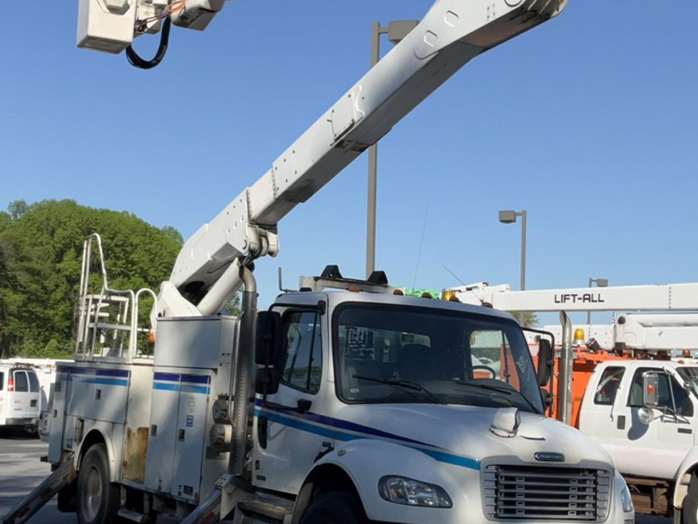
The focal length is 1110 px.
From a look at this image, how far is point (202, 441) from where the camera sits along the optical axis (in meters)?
9.57

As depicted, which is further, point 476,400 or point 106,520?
point 106,520

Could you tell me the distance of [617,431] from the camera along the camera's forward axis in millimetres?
13801

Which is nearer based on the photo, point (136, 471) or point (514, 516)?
point (514, 516)

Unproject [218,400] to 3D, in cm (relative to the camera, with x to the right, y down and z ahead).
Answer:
(-111, 118, 947)

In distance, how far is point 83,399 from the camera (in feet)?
40.3

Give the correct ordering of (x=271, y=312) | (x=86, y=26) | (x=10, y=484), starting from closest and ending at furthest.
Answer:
(x=271, y=312)
(x=86, y=26)
(x=10, y=484)

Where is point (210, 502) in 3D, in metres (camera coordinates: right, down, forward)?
(-1.12, 1.94, 8.95)

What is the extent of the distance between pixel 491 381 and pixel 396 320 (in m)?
0.90

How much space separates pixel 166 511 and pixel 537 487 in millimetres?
4429

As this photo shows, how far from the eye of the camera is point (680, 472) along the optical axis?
12.5 metres

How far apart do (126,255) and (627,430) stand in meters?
62.8

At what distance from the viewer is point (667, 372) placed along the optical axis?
13.4 m

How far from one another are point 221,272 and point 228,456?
2762 millimetres

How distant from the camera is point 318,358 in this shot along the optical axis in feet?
27.8

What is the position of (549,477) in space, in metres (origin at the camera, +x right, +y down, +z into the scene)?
(1.33, 1.43, 7.39)

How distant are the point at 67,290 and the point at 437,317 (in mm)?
67350

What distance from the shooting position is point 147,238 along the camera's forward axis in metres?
77.1

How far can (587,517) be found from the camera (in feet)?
24.7

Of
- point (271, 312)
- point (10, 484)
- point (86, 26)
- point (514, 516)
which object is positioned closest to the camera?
point (514, 516)

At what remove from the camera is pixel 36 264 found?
7018cm

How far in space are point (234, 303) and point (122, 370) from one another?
55.2 inches

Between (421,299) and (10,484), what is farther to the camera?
(10,484)
